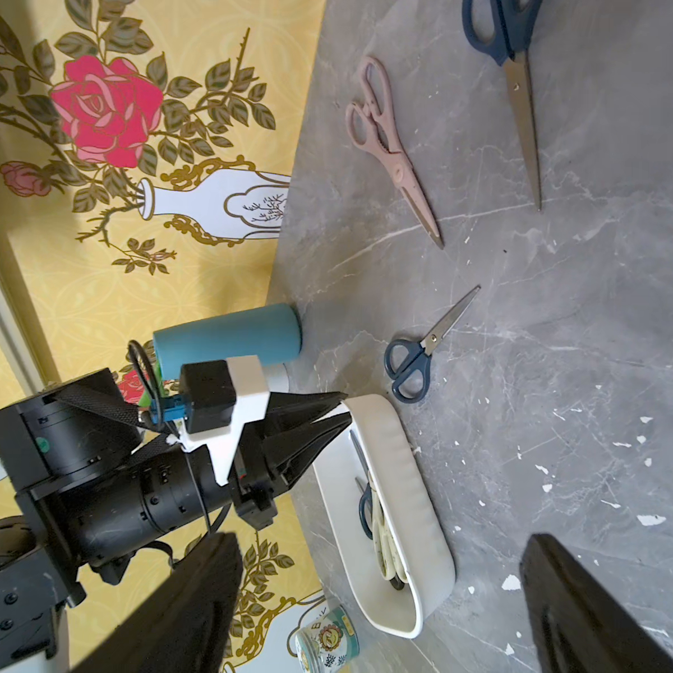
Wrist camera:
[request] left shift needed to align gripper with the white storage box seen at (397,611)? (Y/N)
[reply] N
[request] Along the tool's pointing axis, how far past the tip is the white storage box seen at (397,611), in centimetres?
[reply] 19.5
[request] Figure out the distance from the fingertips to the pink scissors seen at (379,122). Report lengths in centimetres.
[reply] 40.2
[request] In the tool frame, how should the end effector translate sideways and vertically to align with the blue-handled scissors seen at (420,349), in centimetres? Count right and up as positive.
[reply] 4.6, -9.9
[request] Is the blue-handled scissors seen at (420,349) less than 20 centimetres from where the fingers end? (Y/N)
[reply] N
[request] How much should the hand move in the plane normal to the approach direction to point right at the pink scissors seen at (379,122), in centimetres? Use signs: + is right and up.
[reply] 0.2, 9.9
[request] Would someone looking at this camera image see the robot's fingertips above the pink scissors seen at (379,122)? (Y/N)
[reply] N
